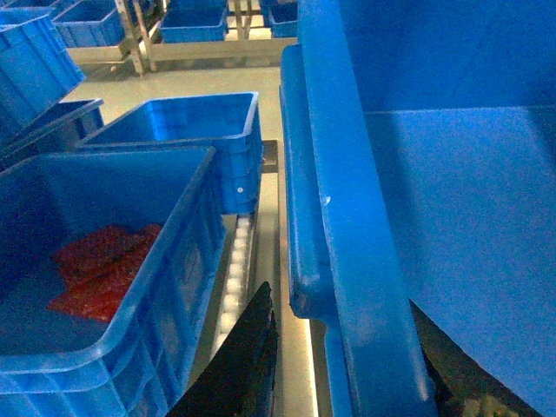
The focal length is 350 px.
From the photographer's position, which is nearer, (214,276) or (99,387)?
(99,387)

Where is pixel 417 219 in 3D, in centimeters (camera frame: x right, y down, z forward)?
(9.9, 0.2, 26.4)

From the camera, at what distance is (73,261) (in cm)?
54.3

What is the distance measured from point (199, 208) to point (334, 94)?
0.399 m

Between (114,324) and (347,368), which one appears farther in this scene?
(114,324)

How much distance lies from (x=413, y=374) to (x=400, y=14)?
0.229m

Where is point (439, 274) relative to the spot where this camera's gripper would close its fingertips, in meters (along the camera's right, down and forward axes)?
(0.098, 0.018, 0.142)

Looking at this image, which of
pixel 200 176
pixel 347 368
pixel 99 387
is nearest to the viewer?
pixel 347 368

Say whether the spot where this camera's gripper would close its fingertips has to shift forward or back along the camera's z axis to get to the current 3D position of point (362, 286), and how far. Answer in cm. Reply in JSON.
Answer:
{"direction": "back", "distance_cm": 2.6}

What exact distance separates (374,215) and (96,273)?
0.532m

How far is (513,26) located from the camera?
9.53 inches

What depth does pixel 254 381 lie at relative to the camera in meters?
0.069

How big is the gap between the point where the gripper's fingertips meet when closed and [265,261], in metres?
0.568

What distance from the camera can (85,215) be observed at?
2.118ft

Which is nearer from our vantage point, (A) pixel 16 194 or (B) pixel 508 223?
(B) pixel 508 223

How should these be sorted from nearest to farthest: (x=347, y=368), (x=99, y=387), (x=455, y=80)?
(x=347, y=368), (x=99, y=387), (x=455, y=80)

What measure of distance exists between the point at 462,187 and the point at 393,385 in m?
0.249

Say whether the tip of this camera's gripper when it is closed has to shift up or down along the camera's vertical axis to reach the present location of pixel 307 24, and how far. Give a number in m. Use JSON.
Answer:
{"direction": "up", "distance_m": 0.098}

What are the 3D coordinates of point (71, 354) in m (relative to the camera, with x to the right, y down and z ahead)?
(-0.138, 0.090, 0.226)

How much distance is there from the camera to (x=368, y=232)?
0.080 meters

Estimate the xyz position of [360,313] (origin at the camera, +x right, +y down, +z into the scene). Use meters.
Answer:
(0.015, 0.020, 0.072)

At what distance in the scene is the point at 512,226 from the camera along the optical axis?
26.2 centimetres

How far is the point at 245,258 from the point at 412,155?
0.378 meters

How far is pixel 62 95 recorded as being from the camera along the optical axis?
0.836 meters

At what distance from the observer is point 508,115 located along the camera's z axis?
313mm

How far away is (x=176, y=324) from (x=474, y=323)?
0.930 feet

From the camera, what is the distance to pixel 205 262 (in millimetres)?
516
